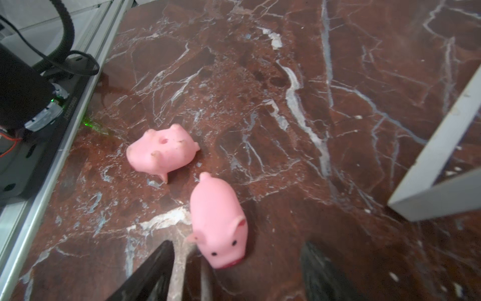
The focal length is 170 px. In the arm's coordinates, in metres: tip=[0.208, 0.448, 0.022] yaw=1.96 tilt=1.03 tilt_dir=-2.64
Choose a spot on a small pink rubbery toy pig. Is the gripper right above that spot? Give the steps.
Small pink rubbery toy pig: pixel (218, 221)
Going straight down, the gripper lands at: (232, 248)
Error right in the image ≈ -0.004 m
Error up in the image ≈ 0.010 m
Image right, in the arm's axes = (cos(yaw), sin(yaw)) = (cos(1.96), sin(1.96)) = (-0.379, 0.925)
Image up, in the arm's axes = (-sin(yaw), cos(yaw)) = (-0.925, -0.379)
Move = error right × image right + error up × image up = -0.004 × (-0.379, 0.925) + 0.010 × (-0.925, -0.379) = (-0.008, -0.007) m
Target = tip + move = (0.208, 0.448) + (-0.008, -0.007) = (0.200, 0.441) m
Distance to move = √((-0.008)² + (-0.007)²) = 0.011 m
Lined up (within 0.02 m)? 0.011 < 0.02, so yes
